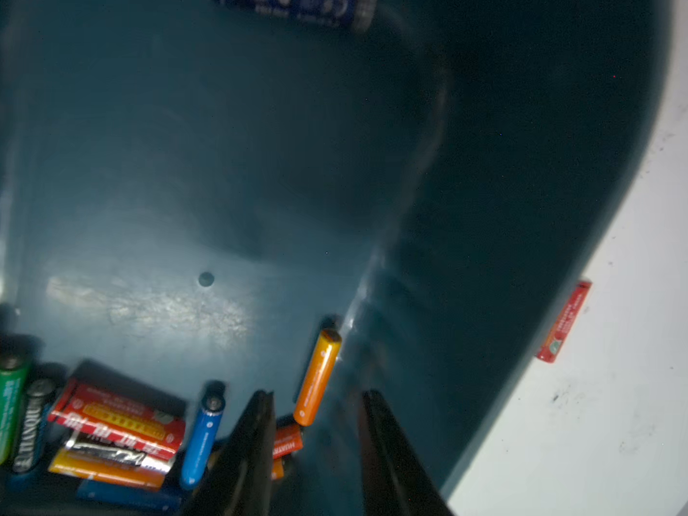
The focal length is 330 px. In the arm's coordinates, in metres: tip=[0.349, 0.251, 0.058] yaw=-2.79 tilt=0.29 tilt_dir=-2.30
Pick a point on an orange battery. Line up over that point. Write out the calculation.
Orange battery: pixel (318, 372)
Where the gripper would land: (283, 314)
Error right in the picture: about 0.014 m
Error up in the picture: about -0.025 m
Picture right, in the arm's axes = (cos(yaw), sin(yaw)) = (cos(-2.79), sin(-2.79)) = (-0.939, -0.344)
Picture up, in the arm's axes = (-sin(yaw), cos(yaw)) = (0.344, -0.939)
Move = error right * picture right + error up * picture up = 0.014 * (-0.939, -0.344) + (-0.025) * (0.344, -0.939) = (-0.022, 0.019) m
Target = tip + move = (0.349, 0.251) + (-0.022, 0.019) = (0.327, 0.270) m
Distance to move = sqrt((-0.022)^2 + 0.019^2) = 0.029 m
Lined up to begin with (within 0.02 m)? 0.029 >= 0.02, so no
